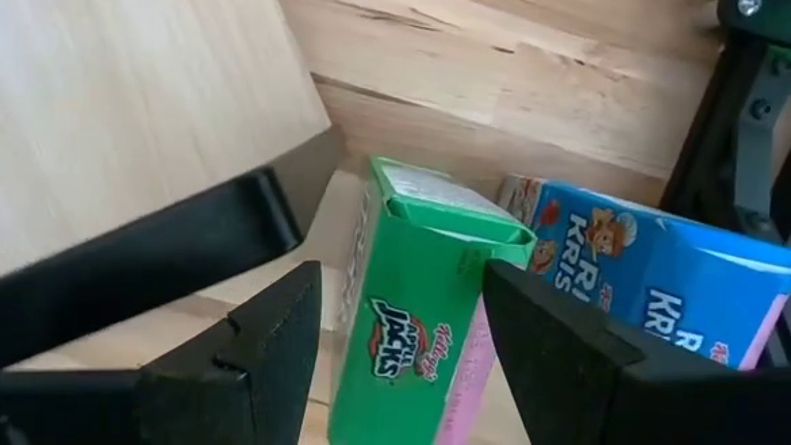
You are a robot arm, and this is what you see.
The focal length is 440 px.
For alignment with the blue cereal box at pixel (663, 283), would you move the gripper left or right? Easy: right.
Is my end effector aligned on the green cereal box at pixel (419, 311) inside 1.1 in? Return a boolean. True
